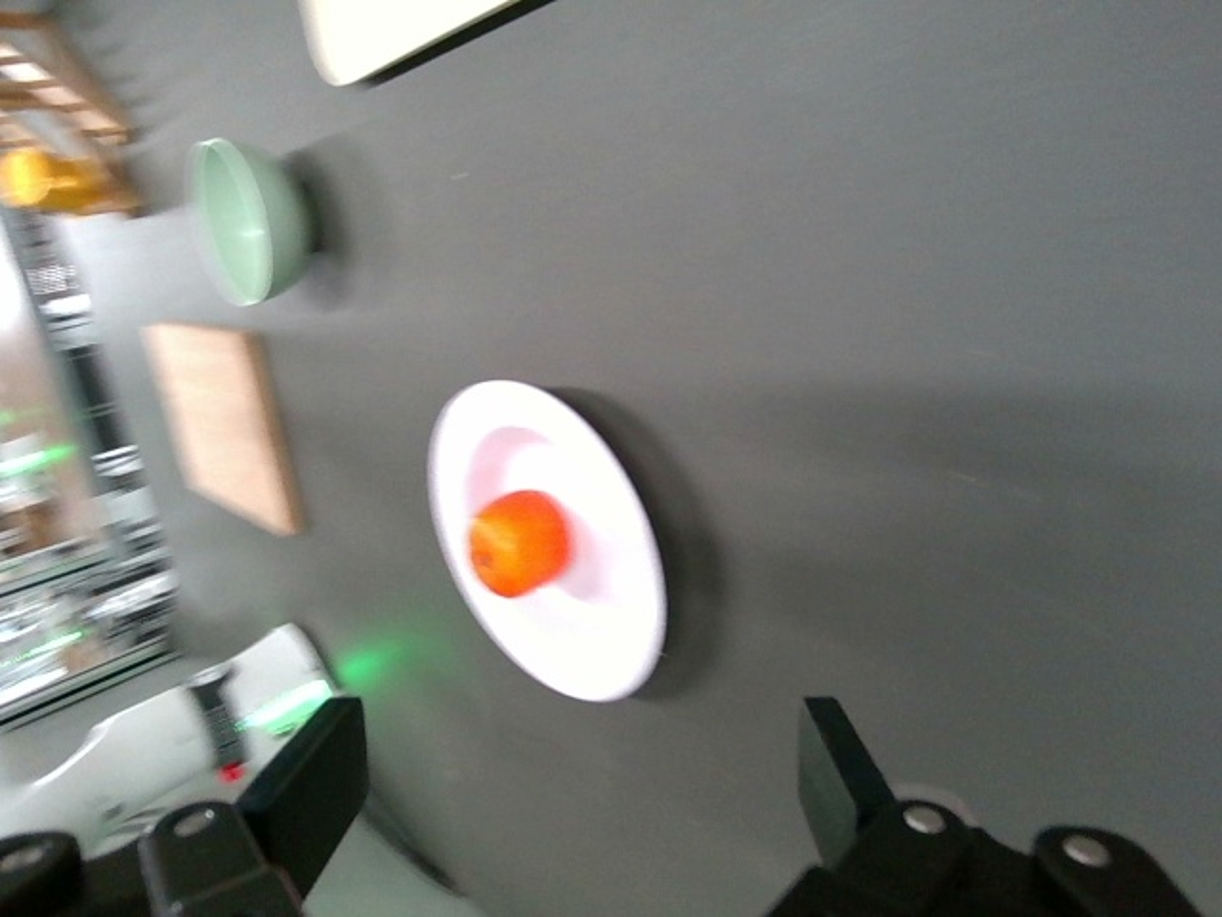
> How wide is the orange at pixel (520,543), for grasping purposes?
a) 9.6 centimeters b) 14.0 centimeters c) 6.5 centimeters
c
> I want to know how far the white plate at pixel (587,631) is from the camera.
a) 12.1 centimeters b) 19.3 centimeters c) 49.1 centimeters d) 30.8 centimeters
c
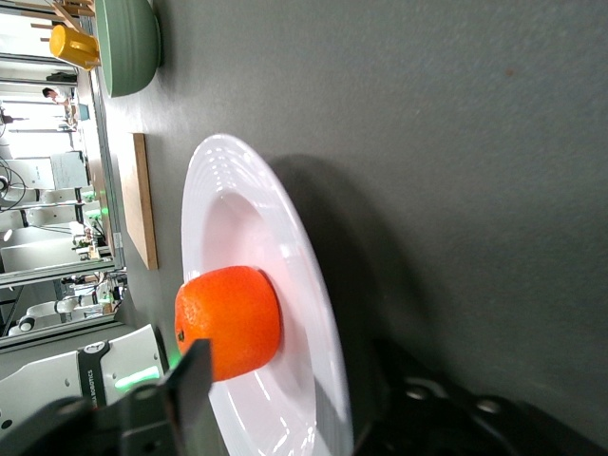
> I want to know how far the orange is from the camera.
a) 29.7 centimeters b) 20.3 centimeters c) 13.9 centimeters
b
